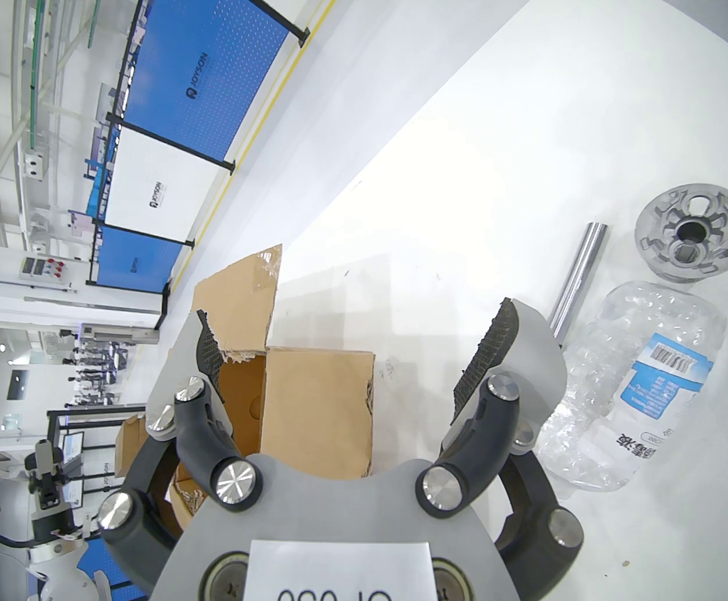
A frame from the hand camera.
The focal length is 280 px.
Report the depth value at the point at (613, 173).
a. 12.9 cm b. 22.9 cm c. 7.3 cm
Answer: b
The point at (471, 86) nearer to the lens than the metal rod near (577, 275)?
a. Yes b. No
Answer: b
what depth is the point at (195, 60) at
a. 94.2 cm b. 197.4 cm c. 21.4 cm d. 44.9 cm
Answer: b
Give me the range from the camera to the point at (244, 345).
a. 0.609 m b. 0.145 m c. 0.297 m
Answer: c
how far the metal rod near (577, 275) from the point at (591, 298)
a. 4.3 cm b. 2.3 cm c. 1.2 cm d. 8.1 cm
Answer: b
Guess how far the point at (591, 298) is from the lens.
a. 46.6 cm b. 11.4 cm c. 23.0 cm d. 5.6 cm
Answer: c
